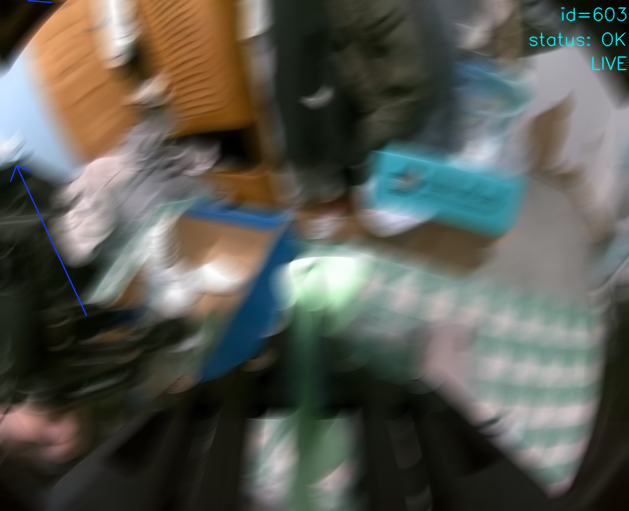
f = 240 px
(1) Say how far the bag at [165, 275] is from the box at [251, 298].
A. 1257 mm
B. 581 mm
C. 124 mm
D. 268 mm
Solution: C. 124 mm
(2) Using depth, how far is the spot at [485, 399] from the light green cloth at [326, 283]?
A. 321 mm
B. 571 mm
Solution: A. 321 mm
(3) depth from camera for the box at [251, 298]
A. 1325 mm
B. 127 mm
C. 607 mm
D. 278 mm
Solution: D. 278 mm
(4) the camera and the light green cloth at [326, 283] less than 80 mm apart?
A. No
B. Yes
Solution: A. No
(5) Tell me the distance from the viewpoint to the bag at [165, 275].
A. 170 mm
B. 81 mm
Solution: A. 170 mm
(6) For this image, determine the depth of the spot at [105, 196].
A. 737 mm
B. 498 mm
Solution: B. 498 mm
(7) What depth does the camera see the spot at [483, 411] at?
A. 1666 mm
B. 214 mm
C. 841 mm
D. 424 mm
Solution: B. 214 mm
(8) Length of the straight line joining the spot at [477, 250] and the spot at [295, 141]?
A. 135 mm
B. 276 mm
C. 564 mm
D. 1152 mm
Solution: C. 564 mm
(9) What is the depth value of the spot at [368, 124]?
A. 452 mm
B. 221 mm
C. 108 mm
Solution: A. 452 mm
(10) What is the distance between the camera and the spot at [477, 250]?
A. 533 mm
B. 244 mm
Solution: A. 533 mm
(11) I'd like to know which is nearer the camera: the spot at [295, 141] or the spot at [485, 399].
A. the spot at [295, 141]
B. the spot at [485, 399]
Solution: B. the spot at [485, 399]
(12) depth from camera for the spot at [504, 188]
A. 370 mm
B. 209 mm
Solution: A. 370 mm
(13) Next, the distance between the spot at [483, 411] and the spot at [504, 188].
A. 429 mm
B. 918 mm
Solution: A. 429 mm
